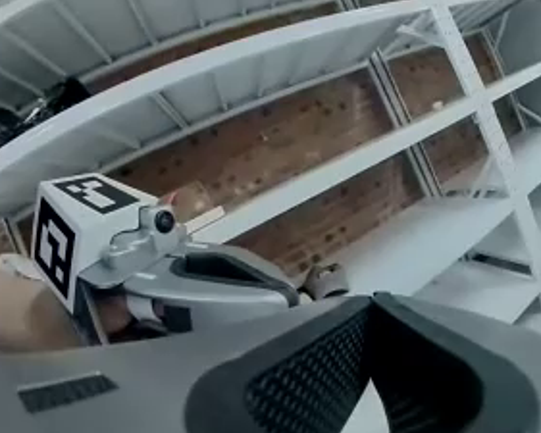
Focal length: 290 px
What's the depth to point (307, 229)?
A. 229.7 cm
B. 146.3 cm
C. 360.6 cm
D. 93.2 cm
B.
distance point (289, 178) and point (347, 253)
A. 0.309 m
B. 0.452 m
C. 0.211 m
B.
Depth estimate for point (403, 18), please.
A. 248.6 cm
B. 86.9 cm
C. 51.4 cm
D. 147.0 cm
B.
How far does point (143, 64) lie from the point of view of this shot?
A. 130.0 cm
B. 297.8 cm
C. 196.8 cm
A.
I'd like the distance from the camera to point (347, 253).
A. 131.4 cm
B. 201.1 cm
A.
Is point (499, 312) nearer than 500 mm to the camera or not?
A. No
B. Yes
A.
